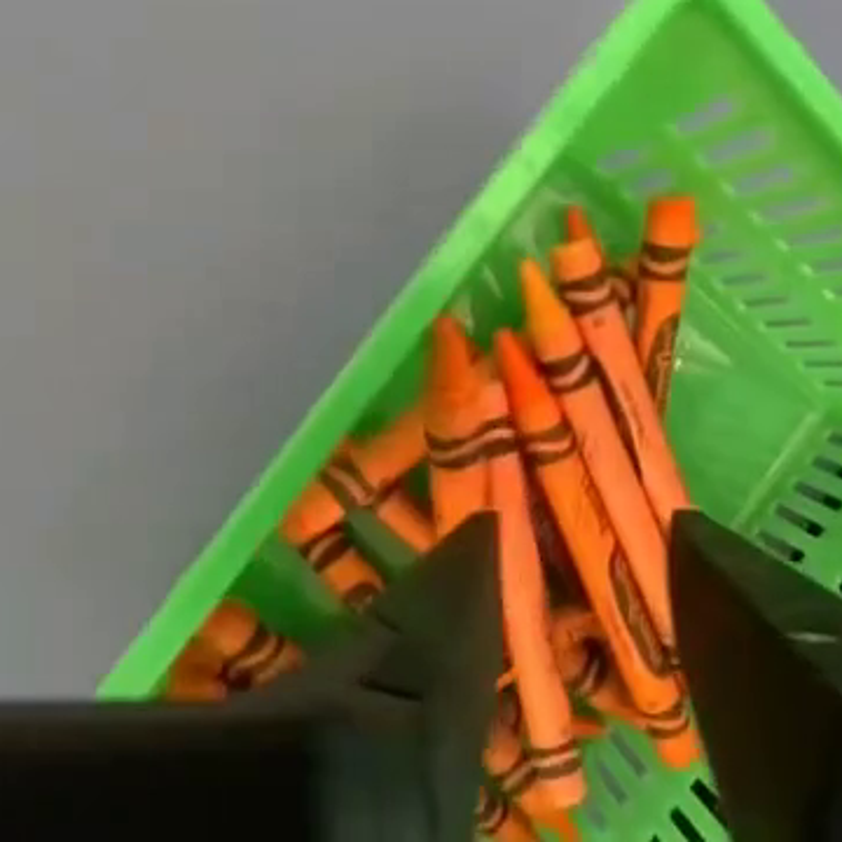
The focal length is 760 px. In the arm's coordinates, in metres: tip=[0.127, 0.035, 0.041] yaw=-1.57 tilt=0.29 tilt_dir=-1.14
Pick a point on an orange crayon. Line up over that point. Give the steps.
Orange crayon: pixel (550, 445)
Spot straight below the gripper: (543, 490)
Gap right in the picture ~ 0.002 m
Gap up in the picture ~ 0.007 m
Picture right, in the arm's axes = (cos(yaw), sin(yaw)) = (cos(-1.57), sin(-1.57)) = (0.001, -1.000)
Picture up, in the arm's axes = (-sin(yaw), cos(yaw)) = (1.000, 0.001)
Move = gap right * picture right + gap up * picture up = 0.002 * (0.001, -1.000) + 0.007 * (1.000, 0.001) = (0.007, -0.002) m
New position = tip + move = (0.127, 0.035) + (0.007, -0.002) = (0.134, 0.033) m
Length of the move = sqrt(0.007**2 + (-0.002)**2) = 0.007 m
Lined up to begin with (within 0.02 m)? 0.007 < 0.02, so yes
